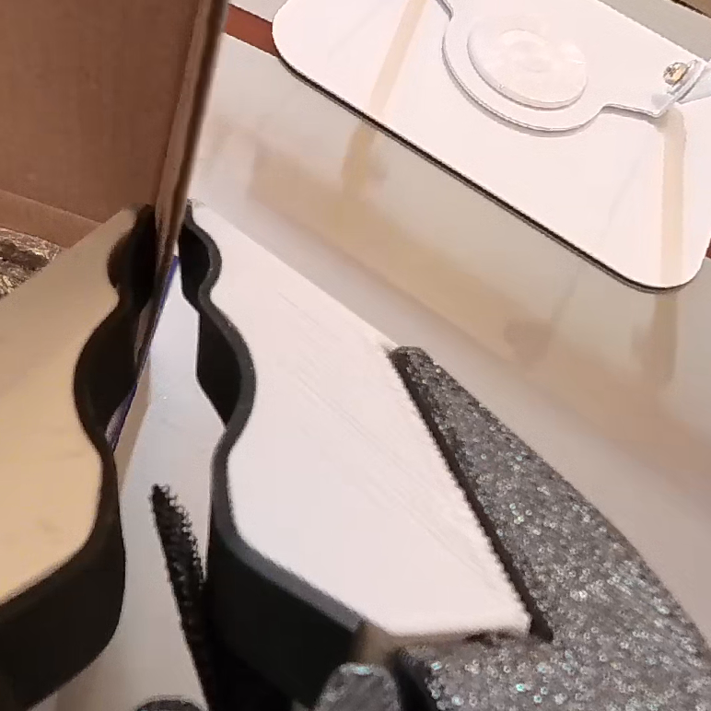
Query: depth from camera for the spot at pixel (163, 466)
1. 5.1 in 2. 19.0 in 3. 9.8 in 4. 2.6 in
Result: 3
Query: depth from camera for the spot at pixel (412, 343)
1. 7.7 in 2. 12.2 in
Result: 2
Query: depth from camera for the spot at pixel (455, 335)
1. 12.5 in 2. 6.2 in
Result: 1
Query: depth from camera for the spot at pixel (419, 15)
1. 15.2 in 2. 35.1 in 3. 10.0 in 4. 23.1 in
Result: 1
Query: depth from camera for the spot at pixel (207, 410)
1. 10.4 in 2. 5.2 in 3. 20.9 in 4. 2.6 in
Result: 1
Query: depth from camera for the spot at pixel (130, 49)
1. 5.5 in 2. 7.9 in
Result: 1
